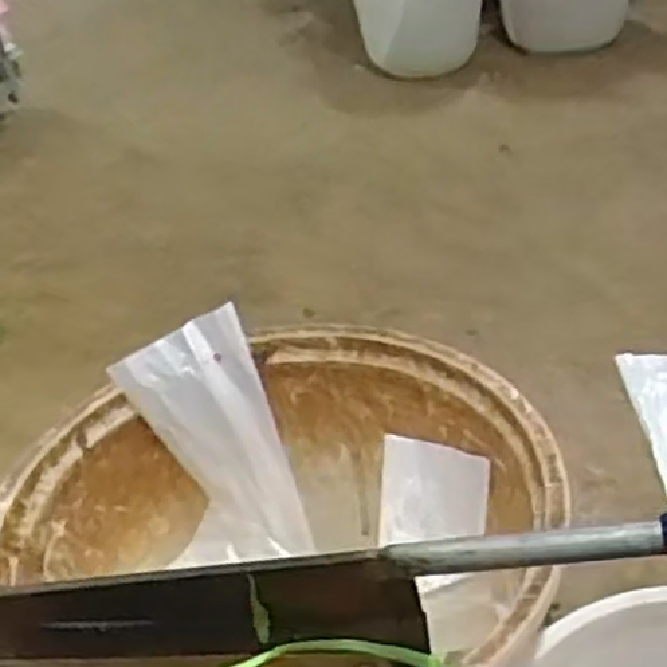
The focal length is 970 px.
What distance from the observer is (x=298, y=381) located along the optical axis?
1554 mm

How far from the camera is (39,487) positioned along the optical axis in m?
1.37

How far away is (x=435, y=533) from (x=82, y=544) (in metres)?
0.54

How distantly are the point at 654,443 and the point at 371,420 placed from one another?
2.476 feet

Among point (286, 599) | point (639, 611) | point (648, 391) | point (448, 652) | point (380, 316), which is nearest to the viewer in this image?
point (286, 599)

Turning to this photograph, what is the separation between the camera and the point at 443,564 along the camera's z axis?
664 millimetres

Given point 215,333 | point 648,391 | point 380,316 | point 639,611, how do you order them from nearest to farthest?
1. point 639,611
2. point 215,333
3. point 648,391
4. point 380,316

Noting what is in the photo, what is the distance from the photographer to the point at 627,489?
1.93 meters

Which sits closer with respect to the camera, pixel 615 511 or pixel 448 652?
pixel 448 652

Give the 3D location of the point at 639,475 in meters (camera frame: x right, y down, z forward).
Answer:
(0.624, 0.290, 1.944)

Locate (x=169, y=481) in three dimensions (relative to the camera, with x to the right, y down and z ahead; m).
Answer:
(-0.261, 0.237, 1.561)

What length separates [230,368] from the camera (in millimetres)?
1543

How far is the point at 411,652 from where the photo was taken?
719mm

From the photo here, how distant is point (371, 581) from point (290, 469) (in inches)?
35.06

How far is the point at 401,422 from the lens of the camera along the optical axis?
4.987 feet

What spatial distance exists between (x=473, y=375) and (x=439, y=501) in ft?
0.79

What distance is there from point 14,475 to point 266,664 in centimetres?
73.4

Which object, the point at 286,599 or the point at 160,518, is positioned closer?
the point at 286,599

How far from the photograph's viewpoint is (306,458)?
159.3 cm

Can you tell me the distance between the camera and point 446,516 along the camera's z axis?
4.954 ft

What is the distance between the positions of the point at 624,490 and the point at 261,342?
33.51 inches

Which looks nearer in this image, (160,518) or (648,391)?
(160,518)

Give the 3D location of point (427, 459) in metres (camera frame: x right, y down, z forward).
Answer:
(0.147, 0.198, 1.513)
